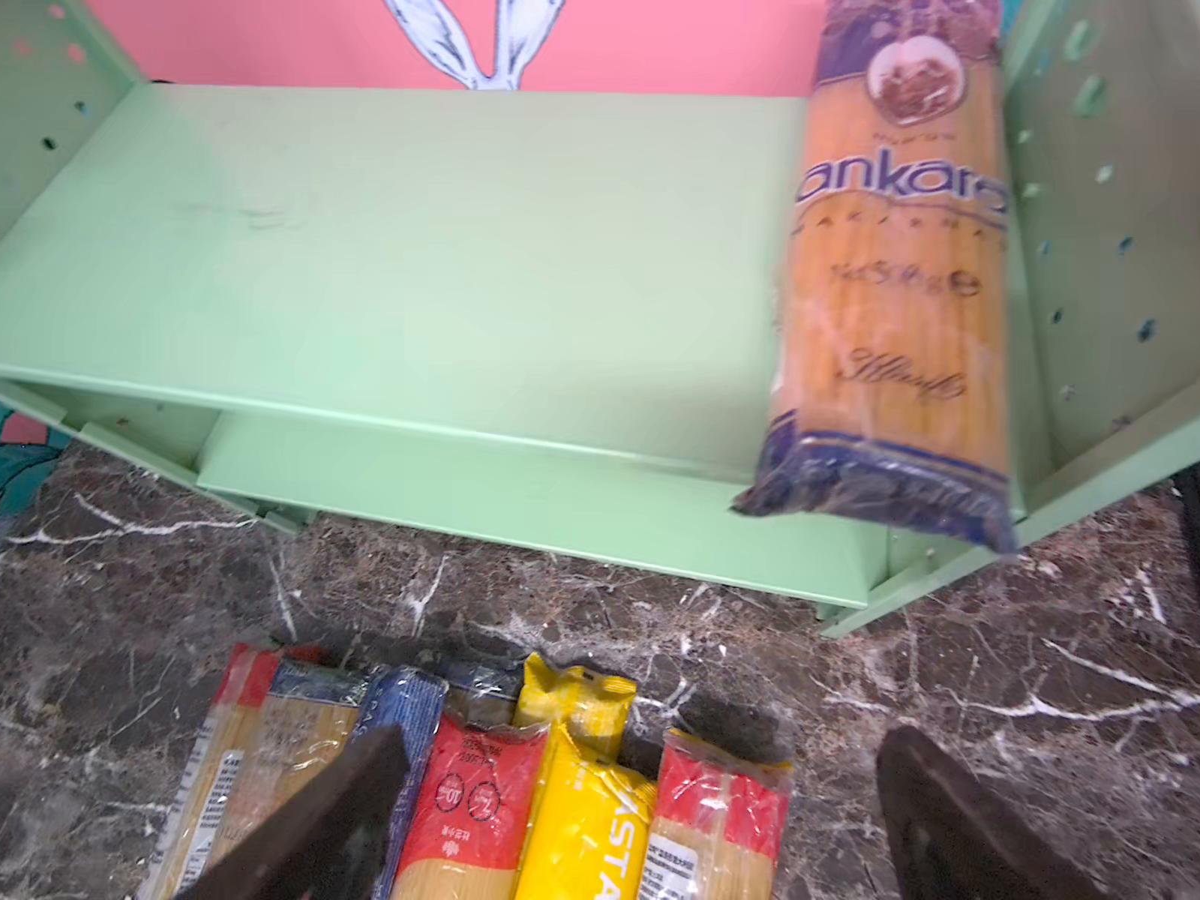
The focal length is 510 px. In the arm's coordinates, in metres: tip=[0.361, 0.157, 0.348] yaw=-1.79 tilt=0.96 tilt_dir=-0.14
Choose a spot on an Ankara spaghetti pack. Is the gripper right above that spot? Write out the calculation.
Ankara spaghetti pack: at (898, 272)
Where the gripper would land: (679, 751)
Offset right in the picture ≈ 0.083 m
Offset up in the picture ≈ 0.125 m
Picture right, in the arm's axes = (cos(yaw), sin(yaw)) = (cos(-1.79), sin(-1.79)) = (-0.217, -0.976)
Picture up, in the arm's axes = (-sin(yaw), cos(yaw)) = (0.976, -0.217)
Move = offset right · picture right + offset up · picture up = 0.083 · (-0.217, -0.976) + 0.125 · (0.976, -0.217) = (0.104, -0.108) m
Target = tip + move = (0.361, 0.157) + (0.104, -0.108) = (0.465, 0.049) m
Length of the move = √(0.104² + (-0.108)²) = 0.150 m
Lined up (within 0.02 m)? 0.150 ≥ 0.02, so no
